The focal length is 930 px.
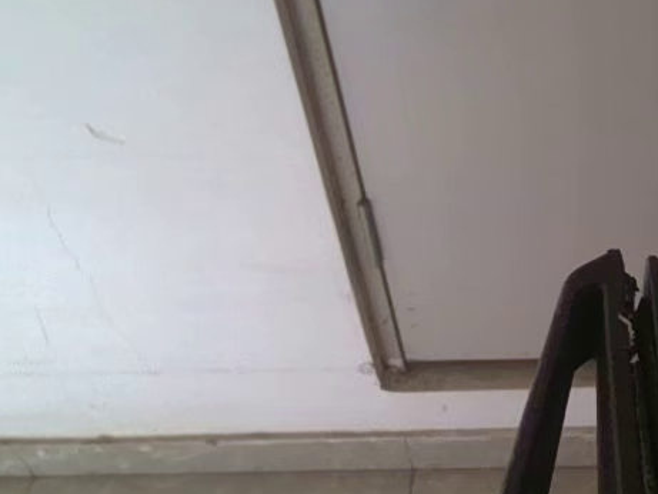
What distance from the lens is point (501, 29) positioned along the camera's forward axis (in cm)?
92.0

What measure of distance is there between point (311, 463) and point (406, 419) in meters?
0.18

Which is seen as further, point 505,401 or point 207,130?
point 505,401

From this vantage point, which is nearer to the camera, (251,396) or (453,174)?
(453,174)

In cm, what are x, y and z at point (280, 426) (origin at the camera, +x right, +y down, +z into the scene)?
(-6.5, 26.2, 139.4)

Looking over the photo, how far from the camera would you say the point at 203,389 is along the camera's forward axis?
1362 mm

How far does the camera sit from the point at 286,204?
1.09 m

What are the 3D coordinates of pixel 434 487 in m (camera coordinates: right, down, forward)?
(0.156, 0.355, 1.358)

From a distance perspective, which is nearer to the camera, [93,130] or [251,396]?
[93,130]

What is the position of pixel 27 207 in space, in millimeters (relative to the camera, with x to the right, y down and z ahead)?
(-330, -42, 1169)

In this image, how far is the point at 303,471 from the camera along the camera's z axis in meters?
1.44

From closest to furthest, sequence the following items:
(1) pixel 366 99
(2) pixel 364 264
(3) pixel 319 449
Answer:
(1) pixel 366 99 → (2) pixel 364 264 → (3) pixel 319 449

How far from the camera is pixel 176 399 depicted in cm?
138.8

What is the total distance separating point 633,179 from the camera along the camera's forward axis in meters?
1.01

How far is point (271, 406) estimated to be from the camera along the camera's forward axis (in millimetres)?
1364

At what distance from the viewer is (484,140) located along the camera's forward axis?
101.4 centimetres

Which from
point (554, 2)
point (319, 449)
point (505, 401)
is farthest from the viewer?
point (319, 449)

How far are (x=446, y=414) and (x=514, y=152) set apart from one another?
0.45 meters

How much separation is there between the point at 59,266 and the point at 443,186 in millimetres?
485

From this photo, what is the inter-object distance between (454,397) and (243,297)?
1.042ft

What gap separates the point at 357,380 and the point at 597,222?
41.6cm

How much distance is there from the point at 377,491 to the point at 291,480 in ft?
0.45

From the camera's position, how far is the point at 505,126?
3.271 feet
